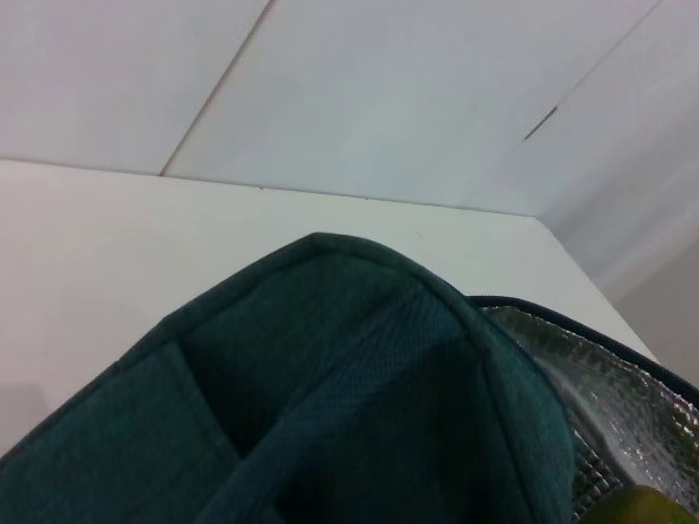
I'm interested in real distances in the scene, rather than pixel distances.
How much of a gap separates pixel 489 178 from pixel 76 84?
473 millimetres

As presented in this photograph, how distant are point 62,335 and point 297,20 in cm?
22.3

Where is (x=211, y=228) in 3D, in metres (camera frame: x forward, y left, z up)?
(0.461, 0.092, 0.022)

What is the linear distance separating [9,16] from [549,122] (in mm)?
524

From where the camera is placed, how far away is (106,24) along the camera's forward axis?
0.347 metres

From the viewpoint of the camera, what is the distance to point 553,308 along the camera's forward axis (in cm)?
74.5

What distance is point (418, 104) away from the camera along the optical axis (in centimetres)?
54.9

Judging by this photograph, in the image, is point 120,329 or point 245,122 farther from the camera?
point 245,122

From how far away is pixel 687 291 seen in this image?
160.8 centimetres

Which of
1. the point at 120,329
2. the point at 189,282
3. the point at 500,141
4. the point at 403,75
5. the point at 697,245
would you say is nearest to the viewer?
the point at 120,329

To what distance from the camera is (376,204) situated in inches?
25.24

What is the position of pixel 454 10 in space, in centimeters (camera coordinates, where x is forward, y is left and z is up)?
(47.7, -7.2, 17.3)

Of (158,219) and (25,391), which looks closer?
(25,391)

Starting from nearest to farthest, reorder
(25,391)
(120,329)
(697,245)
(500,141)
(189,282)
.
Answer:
(25,391)
(120,329)
(189,282)
(500,141)
(697,245)

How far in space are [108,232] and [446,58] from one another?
27.8 cm

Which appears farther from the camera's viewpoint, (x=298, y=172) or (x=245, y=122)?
(x=298, y=172)

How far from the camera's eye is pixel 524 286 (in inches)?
28.96

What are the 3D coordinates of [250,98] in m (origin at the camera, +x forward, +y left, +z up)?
(0.445, 0.064, 0.105)

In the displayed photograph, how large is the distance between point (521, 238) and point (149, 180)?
19.73 inches

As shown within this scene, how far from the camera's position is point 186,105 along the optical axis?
0.422 m

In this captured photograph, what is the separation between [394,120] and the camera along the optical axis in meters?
0.551

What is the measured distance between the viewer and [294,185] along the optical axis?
555mm

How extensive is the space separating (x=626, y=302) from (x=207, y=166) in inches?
56.48
